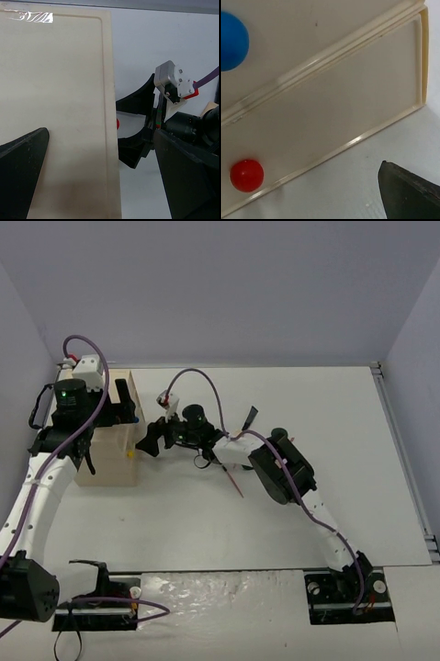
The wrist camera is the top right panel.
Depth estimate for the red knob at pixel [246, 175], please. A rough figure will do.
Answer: The depth is 6 in.
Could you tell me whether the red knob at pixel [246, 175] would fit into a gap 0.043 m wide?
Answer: yes
